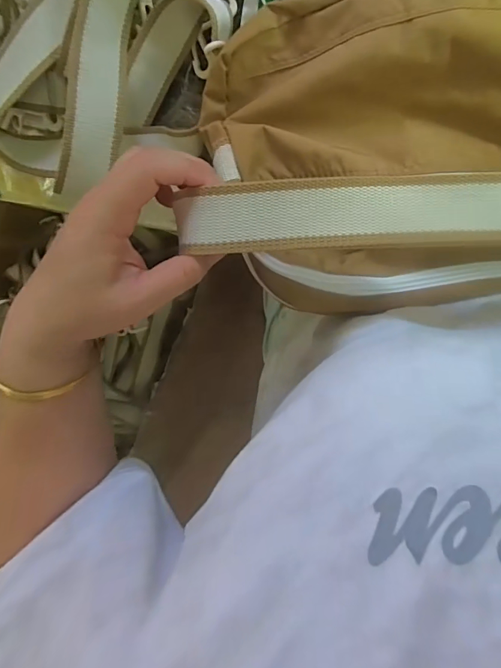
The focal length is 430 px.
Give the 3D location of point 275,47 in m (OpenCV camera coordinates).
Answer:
(0.017, -0.198, 0.255)

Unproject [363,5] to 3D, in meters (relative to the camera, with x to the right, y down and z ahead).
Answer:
(0.070, -0.204, 0.217)

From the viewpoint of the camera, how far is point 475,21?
20.0cm

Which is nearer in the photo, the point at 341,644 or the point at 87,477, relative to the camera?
the point at 341,644

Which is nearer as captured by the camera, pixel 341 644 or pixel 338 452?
pixel 341 644

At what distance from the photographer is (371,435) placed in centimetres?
20.6

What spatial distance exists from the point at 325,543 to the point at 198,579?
59mm

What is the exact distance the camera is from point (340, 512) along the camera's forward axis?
0.200m

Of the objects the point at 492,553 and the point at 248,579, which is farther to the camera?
the point at 248,579

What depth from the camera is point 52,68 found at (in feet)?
0.949

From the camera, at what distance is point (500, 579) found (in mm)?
170

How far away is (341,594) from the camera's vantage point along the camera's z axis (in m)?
0.187

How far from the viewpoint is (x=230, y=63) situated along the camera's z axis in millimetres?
255

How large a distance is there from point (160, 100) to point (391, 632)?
0.346m

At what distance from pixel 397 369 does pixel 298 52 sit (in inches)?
8.41

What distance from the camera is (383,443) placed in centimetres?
20.2

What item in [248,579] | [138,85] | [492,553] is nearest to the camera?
[492,553]

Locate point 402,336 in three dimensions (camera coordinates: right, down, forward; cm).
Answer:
(8.4, -0.2, 23.2)

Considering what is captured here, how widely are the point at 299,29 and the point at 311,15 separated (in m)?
0.012

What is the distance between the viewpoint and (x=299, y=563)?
19.8 cm

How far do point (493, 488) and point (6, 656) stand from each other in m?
0.248

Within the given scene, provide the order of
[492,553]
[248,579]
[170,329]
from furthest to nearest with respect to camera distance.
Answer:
[170,329], [248,579], [492,553]

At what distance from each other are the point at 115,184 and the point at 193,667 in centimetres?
19.9
